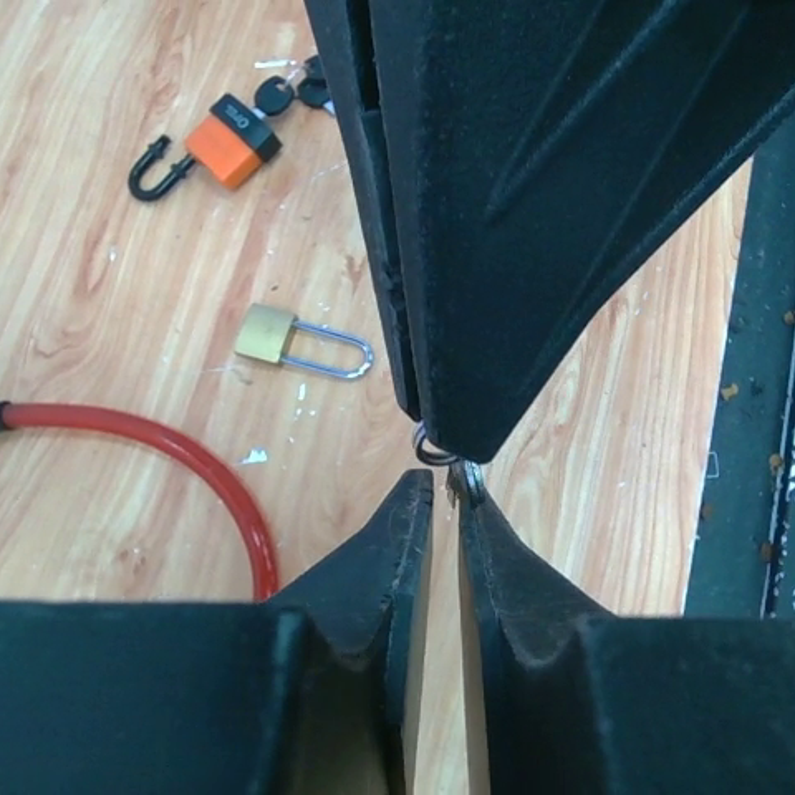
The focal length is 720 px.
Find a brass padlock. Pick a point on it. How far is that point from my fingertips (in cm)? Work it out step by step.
Where the fingertips would meet: pixel (443, 494), depth ≈ 14.9 cm
Brass padlock: pixel (270, 323), depth ≈ 38.6 cm
Ahead = object depth - fingertip depth = 38.6 - 14.9 = 23.7 cm
Right of the fingertips ≈ -9.4 cm
Down from the fingertips ≈ -6.2 cm
Straight-line distance = sqrt(ahead^2 + right^2 + down^2) = sqrt(23.7^2 + (-9.4)^2 + (-6.2)^2) = 26.2 cm
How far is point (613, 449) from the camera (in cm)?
35.7
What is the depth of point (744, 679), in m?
0.033
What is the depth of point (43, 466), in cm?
38.9
